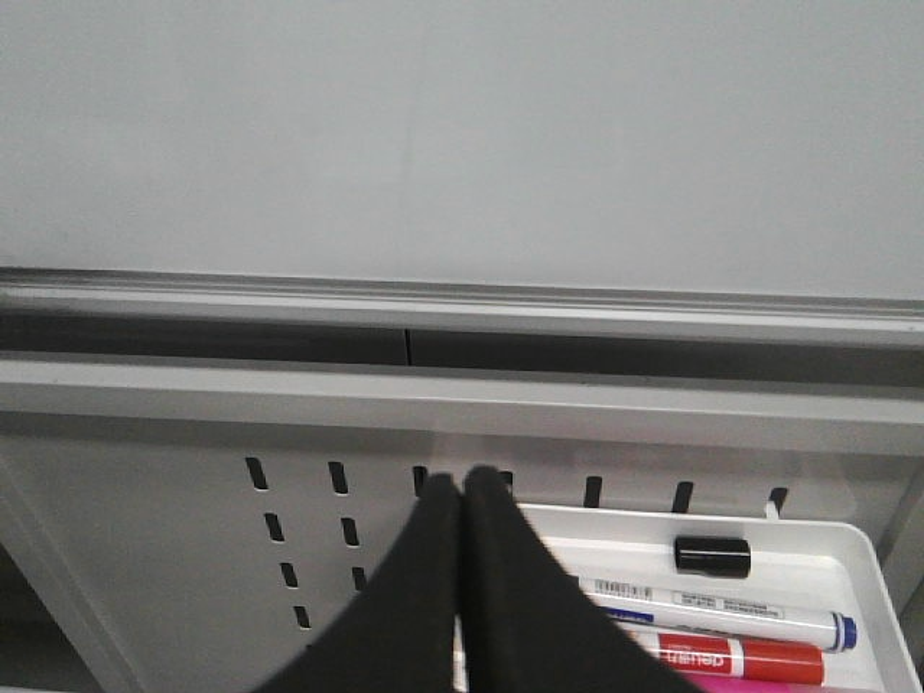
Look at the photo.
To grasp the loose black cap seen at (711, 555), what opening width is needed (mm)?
18 mm
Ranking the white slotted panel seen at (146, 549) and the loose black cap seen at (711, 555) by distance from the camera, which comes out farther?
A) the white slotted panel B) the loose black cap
A) the white slotted panel
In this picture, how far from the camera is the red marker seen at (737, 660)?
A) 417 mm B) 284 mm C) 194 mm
B) 284 mm
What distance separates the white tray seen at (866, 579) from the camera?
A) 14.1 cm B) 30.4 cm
B) 30.4 cm
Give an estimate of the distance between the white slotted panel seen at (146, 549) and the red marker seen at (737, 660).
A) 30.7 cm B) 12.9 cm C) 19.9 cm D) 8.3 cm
A) 30.7 cm
